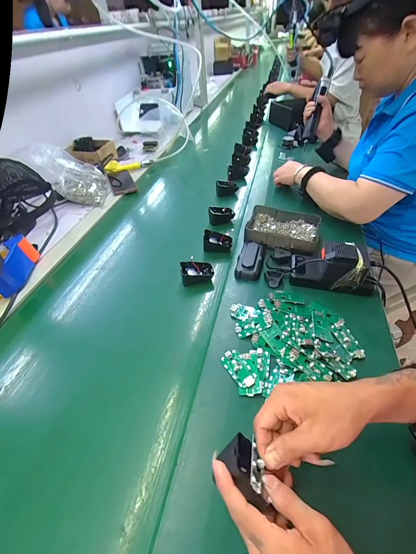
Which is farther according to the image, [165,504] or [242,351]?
[242,351]

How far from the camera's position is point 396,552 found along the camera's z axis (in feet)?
0.923

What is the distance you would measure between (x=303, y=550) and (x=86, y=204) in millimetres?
888

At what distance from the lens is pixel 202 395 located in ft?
1.262

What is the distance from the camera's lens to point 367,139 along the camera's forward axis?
2.325ft

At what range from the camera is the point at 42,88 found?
122.1 centimetres

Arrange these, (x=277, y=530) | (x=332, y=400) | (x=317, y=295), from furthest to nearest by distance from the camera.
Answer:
(x=317, y=295) > (x=332, y=400) > (x=277, y=530)

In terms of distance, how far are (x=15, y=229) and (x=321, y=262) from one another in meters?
0.798

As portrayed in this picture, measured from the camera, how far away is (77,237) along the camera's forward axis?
0.725 meters

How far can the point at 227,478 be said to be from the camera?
0.803ft

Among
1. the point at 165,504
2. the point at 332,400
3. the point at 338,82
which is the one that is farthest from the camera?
the point at 338,82

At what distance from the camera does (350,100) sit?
1352mm

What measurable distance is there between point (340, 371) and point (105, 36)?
76.39 inches

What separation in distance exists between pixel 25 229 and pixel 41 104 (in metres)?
0.885

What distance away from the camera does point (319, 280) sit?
0.516 metres

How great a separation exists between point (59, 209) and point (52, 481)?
71.1 cm

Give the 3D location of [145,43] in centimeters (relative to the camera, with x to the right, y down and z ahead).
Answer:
(-32.4, -120.9, 139.4)

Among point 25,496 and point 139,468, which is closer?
point 25,496

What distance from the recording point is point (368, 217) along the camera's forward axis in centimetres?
64.3

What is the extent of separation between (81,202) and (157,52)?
1.115 meters

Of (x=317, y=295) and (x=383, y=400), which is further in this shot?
(x=317, y=295)

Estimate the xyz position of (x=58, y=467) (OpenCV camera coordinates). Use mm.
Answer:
(-228, 290, 409)

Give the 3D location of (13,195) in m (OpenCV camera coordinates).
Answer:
(-0.557, -0.233, 0.769)
